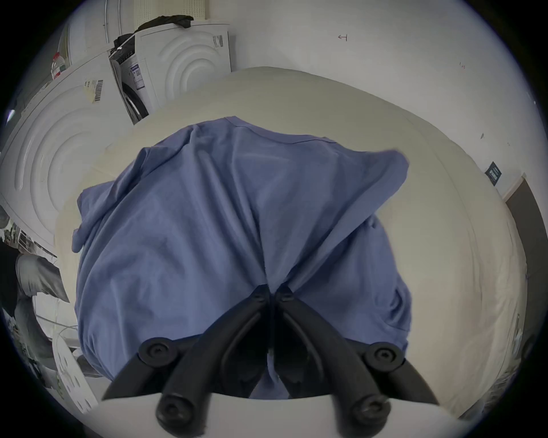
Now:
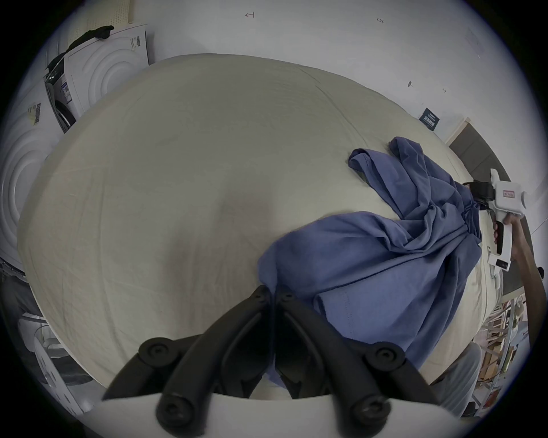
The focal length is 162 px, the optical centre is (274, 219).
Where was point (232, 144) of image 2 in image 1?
[413, 243]
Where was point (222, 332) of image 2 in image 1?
on the gripper
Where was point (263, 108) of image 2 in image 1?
[415, 190]
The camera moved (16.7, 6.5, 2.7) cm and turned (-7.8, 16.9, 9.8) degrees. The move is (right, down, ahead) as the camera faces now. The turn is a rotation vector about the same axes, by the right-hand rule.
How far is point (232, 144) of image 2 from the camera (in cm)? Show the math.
Same point in image 1: (413, 243)
Lens distortion: too large to triangulate
Estimated depth: about 16.6 cm
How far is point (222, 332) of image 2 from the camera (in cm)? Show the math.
Same point in image 1: it moves with the camera, so can't triangulate
Estimated depth: about 5.8 cm
